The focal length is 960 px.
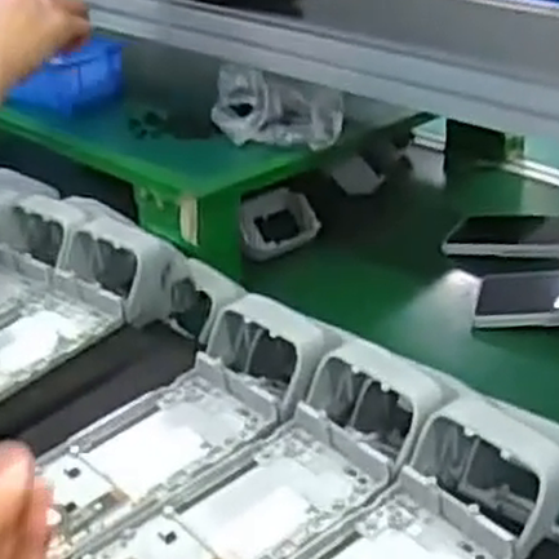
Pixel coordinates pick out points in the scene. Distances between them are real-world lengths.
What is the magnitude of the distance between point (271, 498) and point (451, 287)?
392 mm

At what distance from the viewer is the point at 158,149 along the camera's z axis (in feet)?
3.10

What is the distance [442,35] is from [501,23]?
68 millimetres

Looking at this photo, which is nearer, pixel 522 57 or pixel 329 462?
pixel 329 462

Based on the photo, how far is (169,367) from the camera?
0.67 meters

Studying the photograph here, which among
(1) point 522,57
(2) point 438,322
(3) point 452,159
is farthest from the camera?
(3) point 452,159

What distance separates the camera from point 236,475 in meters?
0.56

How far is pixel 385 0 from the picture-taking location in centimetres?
108.3

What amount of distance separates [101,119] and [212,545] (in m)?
0.61

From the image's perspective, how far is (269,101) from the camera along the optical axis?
3.021 ft

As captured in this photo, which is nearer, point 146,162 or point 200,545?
point 200,545

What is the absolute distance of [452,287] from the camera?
2.872 ft

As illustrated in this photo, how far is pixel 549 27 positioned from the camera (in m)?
1.07

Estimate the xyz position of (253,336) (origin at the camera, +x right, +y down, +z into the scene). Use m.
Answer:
(-0.018, 0.039, 0.669)

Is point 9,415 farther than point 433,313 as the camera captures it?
No

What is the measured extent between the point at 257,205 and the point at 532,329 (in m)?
0.33

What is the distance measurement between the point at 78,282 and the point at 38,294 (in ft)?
0.11

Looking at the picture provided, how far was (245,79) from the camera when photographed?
3.263 ft

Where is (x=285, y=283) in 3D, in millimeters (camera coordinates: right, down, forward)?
(6, 4, 896)

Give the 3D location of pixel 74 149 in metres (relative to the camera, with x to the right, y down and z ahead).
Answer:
(-0.201, -0.128, 0.963)

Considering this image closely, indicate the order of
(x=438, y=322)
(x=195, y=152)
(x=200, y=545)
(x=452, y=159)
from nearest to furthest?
1. (x=200, y=545)
2. (x=438, y=322)
3. (x=195, y=152)
4. (x=452, y=159)

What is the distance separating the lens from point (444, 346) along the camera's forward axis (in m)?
0.82

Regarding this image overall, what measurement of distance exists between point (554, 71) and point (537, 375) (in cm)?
43.5
